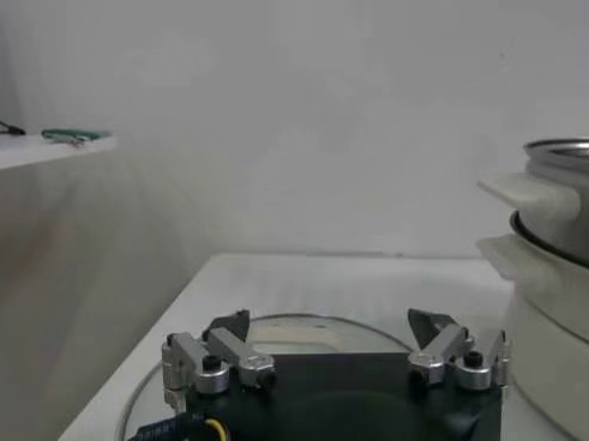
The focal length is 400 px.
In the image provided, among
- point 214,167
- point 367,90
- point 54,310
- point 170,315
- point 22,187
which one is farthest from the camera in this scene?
point 54,310

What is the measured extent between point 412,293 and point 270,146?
0.322 meters

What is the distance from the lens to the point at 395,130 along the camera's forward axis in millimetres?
624

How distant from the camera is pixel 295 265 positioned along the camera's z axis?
2.132 ft

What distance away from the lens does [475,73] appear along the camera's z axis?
58.6 centimetres

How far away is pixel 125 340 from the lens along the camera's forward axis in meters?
0.796

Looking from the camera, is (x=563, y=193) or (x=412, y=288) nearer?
(x=563, y=193)

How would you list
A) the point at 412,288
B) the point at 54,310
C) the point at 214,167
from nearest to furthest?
the point at 412,288 < the point at 214,167 < the point at 54,310

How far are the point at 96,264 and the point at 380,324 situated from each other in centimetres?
55.6

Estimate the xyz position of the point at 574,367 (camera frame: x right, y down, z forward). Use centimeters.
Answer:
(20.6, 10.8, 27.8)

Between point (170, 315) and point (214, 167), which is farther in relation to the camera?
point (214, 167)

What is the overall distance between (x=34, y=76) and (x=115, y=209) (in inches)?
9.94

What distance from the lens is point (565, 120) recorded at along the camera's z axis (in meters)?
0.587

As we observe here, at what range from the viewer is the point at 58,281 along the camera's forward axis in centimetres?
77.4

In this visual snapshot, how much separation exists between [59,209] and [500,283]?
76.2cm

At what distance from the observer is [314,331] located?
33.4cm

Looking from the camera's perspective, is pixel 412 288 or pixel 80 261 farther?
pixel 80 261

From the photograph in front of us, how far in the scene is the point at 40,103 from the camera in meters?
0.683

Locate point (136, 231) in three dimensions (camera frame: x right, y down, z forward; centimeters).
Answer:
(-28.8, 2.1, 72.7)

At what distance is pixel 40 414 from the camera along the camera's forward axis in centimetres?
87.7

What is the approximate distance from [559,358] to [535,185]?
0.135 m

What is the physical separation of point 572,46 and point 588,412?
0.526 metres

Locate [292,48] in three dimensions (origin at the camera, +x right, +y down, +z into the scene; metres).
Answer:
(-0.003, -0.265, 0.610)
